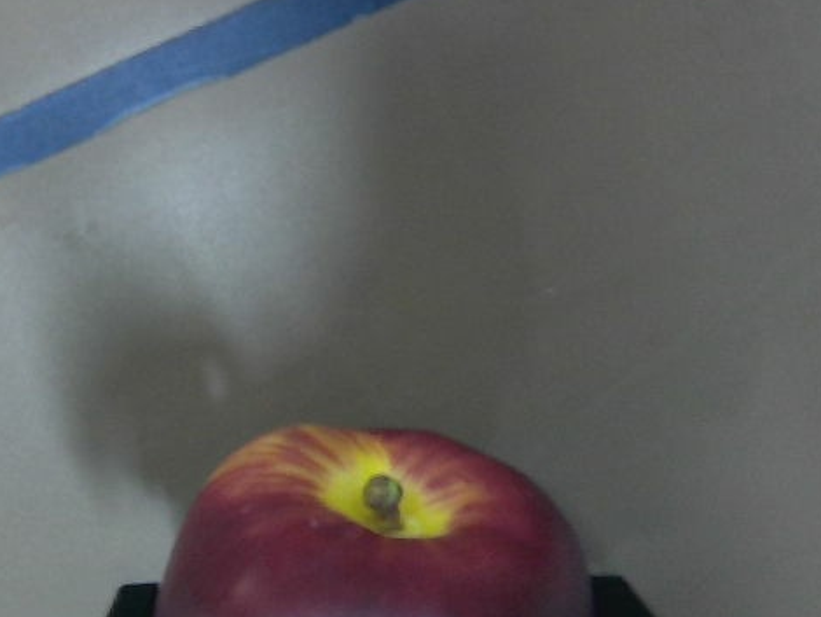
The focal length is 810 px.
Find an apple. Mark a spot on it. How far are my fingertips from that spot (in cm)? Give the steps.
Where the fingertips would meet: pixel (367, 608), depth: about 16.0 cm
Apple: pixel (364, 581), depth: about 11.6 cm
Forward = object depth - fingertip depth = 11.6 - 16.0 = -4.4 cm
Right of the fingertips: about -0.4 cm
Down from the fingertips: about -2.0 cm
Distance = sqrt(forward^2 + right^2 + down^2) = sqrt((-4.4)^2 + (-0.4)^2 + (-2.0)^2) = 4.8 cm
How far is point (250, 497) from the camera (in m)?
0.130
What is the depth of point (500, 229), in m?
0.150
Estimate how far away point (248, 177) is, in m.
0.148
